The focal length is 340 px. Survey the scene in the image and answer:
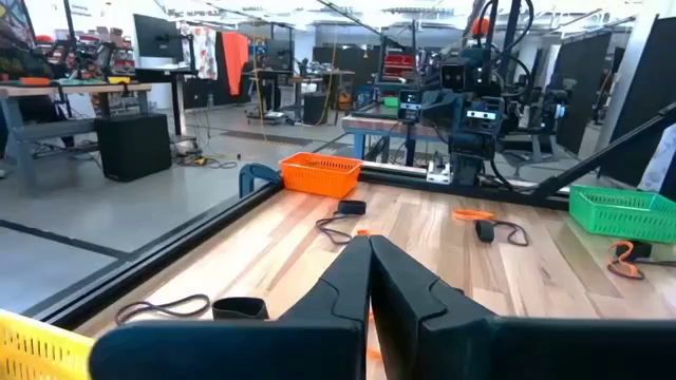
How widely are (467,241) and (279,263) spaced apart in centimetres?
29.1

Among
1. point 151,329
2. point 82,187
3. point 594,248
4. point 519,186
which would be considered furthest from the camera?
point 82,187

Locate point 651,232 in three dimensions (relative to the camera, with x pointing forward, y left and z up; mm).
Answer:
(552, -507, -65)

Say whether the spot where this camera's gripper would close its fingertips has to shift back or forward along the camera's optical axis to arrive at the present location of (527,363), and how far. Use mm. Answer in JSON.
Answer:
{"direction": "back", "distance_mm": 73}

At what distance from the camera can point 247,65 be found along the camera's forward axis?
494.4 cm

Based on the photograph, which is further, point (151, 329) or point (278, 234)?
point (278, 234)

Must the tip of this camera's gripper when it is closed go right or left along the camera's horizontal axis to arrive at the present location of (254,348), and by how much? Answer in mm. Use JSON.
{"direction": "left", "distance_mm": 19}

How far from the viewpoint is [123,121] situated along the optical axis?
3091mm

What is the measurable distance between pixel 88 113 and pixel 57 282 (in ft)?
8.628

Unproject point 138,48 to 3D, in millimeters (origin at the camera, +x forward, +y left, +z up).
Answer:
(3419, 2031, 1462)

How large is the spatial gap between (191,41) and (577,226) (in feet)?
15.376

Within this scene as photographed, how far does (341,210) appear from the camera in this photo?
1.962 ft

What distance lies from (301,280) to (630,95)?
4130 millimetres

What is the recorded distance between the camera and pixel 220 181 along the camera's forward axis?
3.438m

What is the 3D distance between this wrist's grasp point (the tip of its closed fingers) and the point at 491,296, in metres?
0.352

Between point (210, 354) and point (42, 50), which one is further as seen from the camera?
point (42, 50)

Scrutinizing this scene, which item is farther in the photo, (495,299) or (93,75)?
(93,75)

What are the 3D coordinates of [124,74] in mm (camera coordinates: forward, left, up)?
(3490, 2225, 1220)

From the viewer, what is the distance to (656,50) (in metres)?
3.035

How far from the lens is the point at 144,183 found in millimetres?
3235

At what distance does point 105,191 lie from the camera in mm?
2999

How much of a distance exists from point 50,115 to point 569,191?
4276 millimetres

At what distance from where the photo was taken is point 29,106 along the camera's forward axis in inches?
123.20

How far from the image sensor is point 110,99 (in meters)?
3.509

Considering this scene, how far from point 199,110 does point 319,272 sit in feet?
18.965

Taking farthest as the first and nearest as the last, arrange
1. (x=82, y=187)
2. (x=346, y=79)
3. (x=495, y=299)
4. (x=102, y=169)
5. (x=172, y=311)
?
(x=346, y=79)
(x=102, y=169)
(x=82, y=187)
(x=495, y=299)
(x=172, y=311)

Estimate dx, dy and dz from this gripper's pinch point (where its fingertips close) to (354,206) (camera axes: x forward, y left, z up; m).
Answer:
(0.488, -0.015, -0.004)
